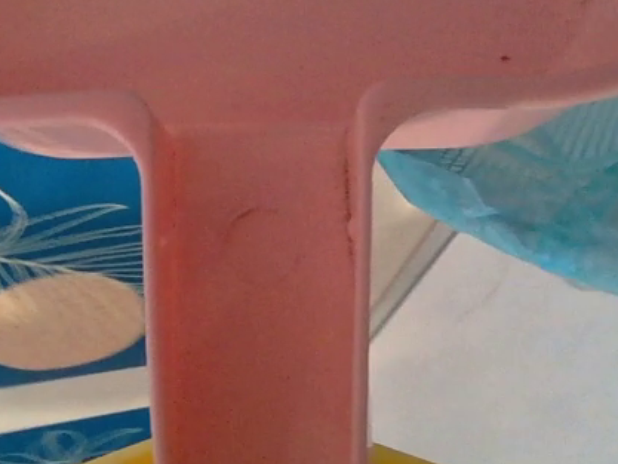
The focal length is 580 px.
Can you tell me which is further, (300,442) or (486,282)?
(486,282)

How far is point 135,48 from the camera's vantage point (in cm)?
10.3

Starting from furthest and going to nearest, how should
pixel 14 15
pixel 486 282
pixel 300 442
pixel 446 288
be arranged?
pixel 446 288
pixel 486 282
pixel 14 15
pixel 300 442

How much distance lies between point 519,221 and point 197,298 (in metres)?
0.080

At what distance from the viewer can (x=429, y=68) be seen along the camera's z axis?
0.353ft

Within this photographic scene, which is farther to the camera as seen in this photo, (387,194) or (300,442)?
(387,194)

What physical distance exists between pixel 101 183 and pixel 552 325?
0.362 metres

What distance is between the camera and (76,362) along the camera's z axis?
59.4 centimetres

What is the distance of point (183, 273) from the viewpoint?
67mm

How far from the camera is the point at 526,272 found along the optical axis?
0.489 metres

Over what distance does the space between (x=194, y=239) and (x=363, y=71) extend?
0.178ft

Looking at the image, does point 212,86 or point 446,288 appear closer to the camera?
point 212,86

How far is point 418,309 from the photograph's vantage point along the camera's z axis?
622 mm

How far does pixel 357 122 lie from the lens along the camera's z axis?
6.4 centimetres

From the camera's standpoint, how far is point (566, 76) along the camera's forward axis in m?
0.068

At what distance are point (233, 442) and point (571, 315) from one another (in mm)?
441

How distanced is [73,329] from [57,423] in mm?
231

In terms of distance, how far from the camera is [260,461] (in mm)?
66

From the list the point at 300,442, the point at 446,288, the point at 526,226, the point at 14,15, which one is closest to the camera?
the point at 300,442

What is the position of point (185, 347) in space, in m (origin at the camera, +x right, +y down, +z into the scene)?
(-0.014, 0.013, 0.066)

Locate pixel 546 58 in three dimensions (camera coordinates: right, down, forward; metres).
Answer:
(0.042, -0.031, 0.108)

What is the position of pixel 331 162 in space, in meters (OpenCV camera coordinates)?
(0.002, -0.008, 0.068)

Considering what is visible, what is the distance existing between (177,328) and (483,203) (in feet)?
0.271
